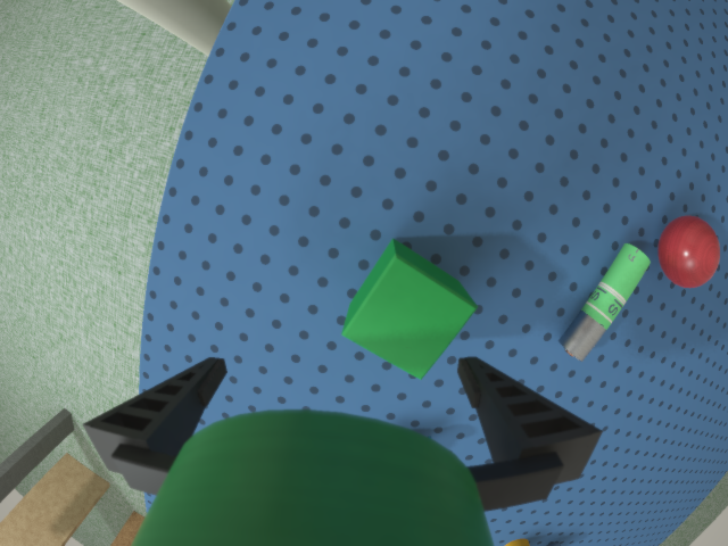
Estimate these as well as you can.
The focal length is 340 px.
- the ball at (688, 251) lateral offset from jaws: Right: 6.7 in
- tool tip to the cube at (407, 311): 1.3 in
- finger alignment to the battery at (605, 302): Right: 5.1 in and up: 0.5 in
